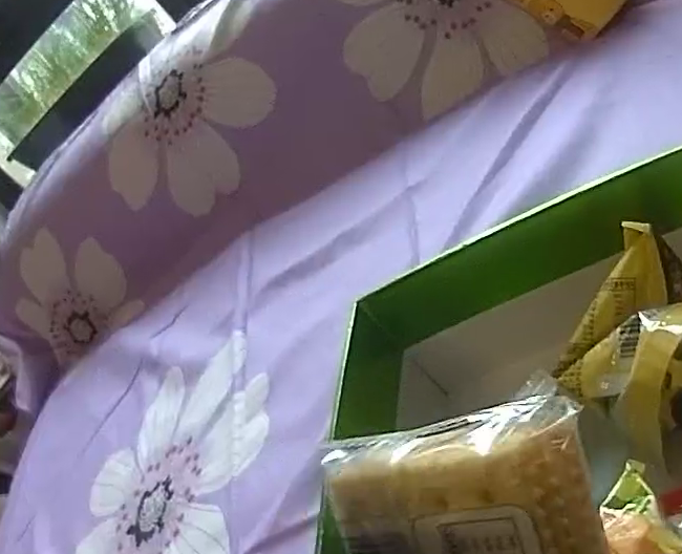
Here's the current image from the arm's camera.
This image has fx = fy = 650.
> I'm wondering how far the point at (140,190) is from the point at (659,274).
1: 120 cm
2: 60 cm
2
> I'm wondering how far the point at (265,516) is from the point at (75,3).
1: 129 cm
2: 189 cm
1
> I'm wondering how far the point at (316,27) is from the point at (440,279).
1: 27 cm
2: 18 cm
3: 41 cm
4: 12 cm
3
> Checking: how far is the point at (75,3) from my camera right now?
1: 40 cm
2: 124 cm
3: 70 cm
2
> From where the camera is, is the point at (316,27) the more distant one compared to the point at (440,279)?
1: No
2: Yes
2
